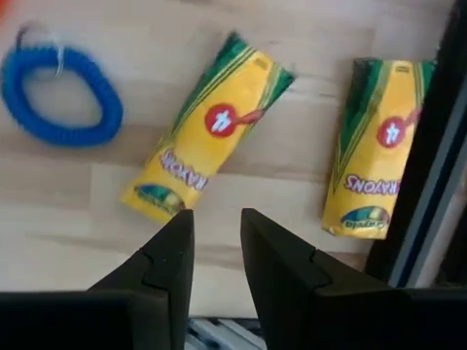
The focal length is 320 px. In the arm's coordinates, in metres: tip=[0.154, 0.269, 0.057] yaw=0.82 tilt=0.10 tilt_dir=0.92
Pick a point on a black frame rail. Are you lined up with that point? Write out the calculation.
Black frame rail: at (439, 146)
Spot straight below the gripper: (206, 179)
Gap right in the image ≈ 0.124 m
Gap up in the image ≈ 0.012 m
Image right, in the arm's axes = (cos(yaw), sin(yaw)) = (cos(0.82), sin(0.82)) = (0.682, 0.731)
Image up, in the arm's axes = (-sin(yaw), cos(yaw)) = (-0.731, 0.682)
Move = gap right × image right + gap up × image up = 0.124 × (0.682, 0.731) + 0.012 × (-0.731, 0.682) = (0.076, 0.099) m
New position = tip + move = (0.154, 0.269) + (0.076, 0.099) = (0.230, 0.368) m
Distance to move = √(0.076² + 0.099²) = 0.125 m
Lined up (within 0.02 m)? 0.125 ≥ 0.02, so no
